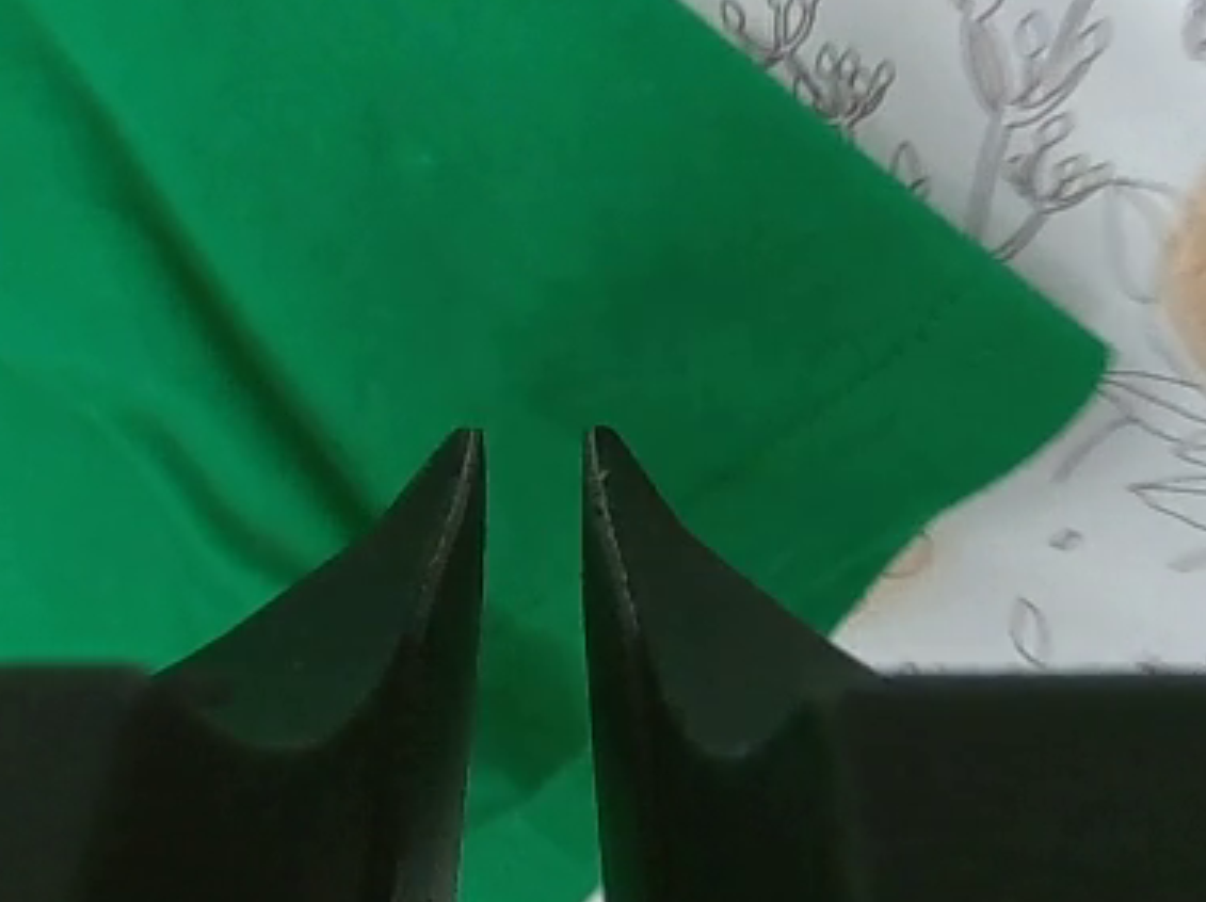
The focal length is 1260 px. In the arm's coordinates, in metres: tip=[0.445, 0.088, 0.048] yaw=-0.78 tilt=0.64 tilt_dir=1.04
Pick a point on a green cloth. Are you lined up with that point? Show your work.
Green cloth: pixel (75, 126)
Going straight down, the gripper lands at: (563, 391)
Error right in the picture: about -0.069 m
Error up in the picture: about 0.034 m
Picture right, in the arm's axes = (cos(yaw), sin(yaw)) = (cos(-0.78), sin(-0.78)) = (0.711, -0.703)
Picture up, in the arm's axes = (-sin(yaw), cos(yaw)) = (0.703, 0.711)
Move = error right * picture right + error up * picture up = -0.069 * (0.711, -0.703) + 0.034 * (0.703, 0.711) = (-0.025, 0.073) m
Target = tip + move = (0.445, 0.088) + (-0.025, 0.073) = (0.420, 0.161) m
Distance to move = sqrt((-0.025)^2 + 0.073^2) = 0.077 m
Lined up (within 0.02 m)? 0.077 >= 0.02, so no
